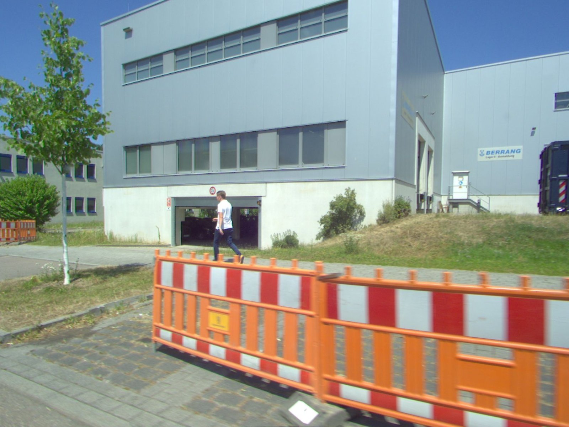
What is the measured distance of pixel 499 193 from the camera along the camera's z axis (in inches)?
1079

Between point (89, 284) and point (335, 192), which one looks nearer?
point (89, 284)

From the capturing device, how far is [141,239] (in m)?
20.6

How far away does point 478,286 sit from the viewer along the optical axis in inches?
241

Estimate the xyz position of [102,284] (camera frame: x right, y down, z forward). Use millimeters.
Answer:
(-3632, 1365, 6958)

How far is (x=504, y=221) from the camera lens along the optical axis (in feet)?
36.6

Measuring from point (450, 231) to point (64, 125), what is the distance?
10521mm

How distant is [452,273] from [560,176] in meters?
7.48

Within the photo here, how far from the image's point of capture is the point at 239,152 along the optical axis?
17.3 metres

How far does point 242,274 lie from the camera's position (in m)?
7.68

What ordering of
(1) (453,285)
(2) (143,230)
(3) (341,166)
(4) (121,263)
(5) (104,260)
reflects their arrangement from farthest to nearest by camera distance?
1. (2) (143,230)
2. (3) (341,166)
3. (5) (104,260)
4. (4) (121,263)
5. (1) (453,285)

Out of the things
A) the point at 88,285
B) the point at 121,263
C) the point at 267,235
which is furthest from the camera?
the point at 267,235

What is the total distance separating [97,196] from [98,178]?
1.79m

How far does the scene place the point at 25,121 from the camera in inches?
256

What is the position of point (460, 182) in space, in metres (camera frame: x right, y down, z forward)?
(14.49, -2.47, 28.83)

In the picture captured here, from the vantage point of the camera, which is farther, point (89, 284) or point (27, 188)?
point (27, 188)

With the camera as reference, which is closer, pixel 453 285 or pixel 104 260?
pixel 453 285

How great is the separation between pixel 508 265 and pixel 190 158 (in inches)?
685

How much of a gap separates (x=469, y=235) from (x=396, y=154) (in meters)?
4.38

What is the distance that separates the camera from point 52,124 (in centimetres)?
598

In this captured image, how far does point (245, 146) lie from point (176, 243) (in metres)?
6.85

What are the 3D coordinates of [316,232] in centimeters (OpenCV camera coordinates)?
(138, 79, 1517)

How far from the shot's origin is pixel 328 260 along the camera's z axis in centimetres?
948
